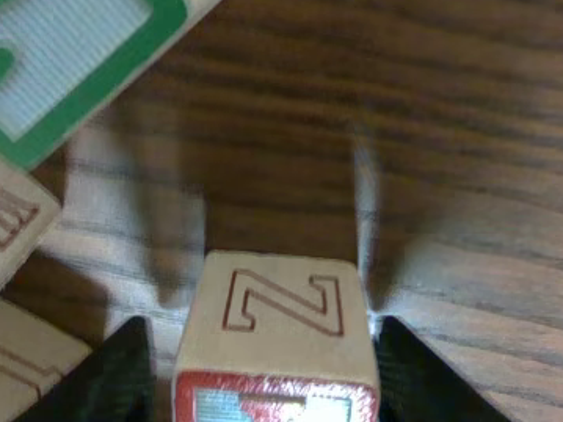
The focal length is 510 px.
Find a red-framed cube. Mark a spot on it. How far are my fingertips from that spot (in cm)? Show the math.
Where the fingertips would meet: at (252, 345), depth ~ 9.5 cm
Red-framed cube: at (278, 305), depth ~ 8.6 cm
Forward = object depth - fingertip depth = 8.6 - 9.5 = -0.9 cm
Right of the fingertips ~ 0.4 cm
Down from the fingertips ~ -1.0 cm
Distance = sqrt(forward**2 + right**2 + down**2) = sqrt((-0.9)**2 + 0.4**2 + (-1.0)**2) = 1.4 cm
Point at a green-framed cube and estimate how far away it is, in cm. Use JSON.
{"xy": [10, 16], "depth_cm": 5.3}
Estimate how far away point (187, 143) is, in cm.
9.0
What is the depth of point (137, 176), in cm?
9.4
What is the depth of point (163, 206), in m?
0.10
